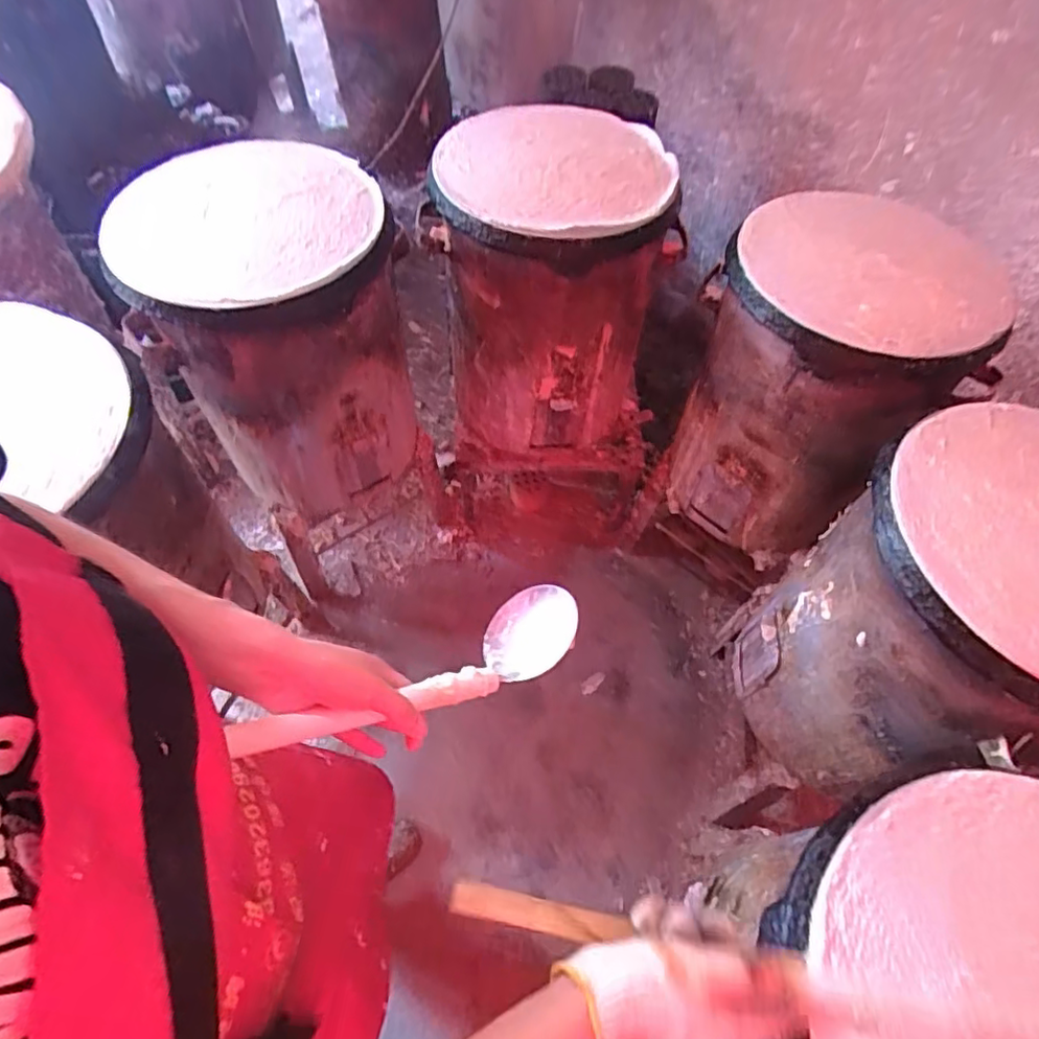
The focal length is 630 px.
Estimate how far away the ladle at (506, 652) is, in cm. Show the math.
Edges: (232, 757), (575, 599)
Physical size ≈ 29.3 cm
Apparent size = √((575 - 232)² + (757 - 599)²) = 378 px
Depth = focal length × physical size / apparent size = 630 × 29.3 / 378 = 48.8 cm
